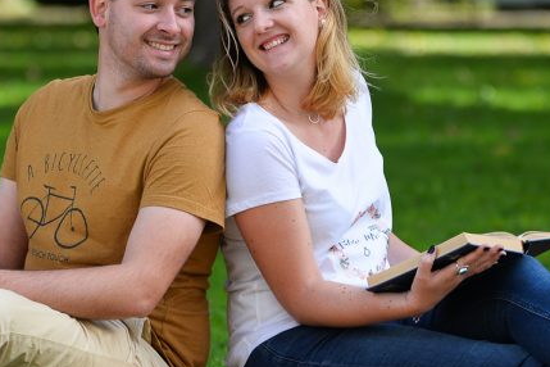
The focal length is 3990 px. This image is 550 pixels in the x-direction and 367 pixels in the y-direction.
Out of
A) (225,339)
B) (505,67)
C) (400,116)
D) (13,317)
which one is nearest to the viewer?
(13,317)

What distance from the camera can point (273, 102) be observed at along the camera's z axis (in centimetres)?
1142

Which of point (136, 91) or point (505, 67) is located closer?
point (136, 91)

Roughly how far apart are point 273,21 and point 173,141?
483 millimetres

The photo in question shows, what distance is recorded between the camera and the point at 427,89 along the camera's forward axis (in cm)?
3987

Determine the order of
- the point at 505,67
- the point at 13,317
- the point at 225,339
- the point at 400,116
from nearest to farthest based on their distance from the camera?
1. the point at 13,317
2. the point at 225,339
3. the point at 400,116
4. the point at 505,67

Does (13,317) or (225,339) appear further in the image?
(225,339)

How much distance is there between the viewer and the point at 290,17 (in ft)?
36.7

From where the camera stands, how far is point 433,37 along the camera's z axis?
6201 cm

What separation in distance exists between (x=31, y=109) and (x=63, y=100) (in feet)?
0.66

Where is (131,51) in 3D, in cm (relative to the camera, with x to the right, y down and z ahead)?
(-40, -36, 1106)

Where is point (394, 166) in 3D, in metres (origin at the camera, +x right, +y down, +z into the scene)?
(0.81, -0.12, 27.01)

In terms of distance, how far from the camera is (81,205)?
11266 mm

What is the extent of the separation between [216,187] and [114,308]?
0.44 metres

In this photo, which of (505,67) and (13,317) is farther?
(505,67)

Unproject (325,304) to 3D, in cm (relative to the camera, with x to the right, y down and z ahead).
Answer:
(14, 34, 1106)

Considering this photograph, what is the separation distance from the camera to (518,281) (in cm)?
1121

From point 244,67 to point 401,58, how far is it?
38.4 m

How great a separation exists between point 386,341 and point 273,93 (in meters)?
0.79

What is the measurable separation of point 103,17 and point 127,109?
27 cm

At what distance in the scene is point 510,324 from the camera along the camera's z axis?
11239mm

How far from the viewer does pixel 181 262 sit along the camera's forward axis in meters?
10.9

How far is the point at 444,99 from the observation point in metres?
37.9
